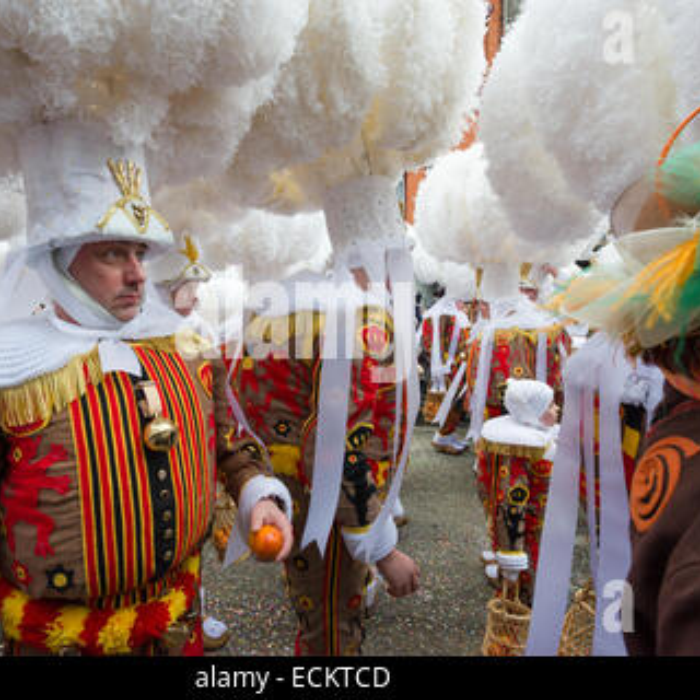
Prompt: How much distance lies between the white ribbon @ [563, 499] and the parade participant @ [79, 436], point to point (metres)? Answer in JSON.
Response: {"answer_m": 1.06}

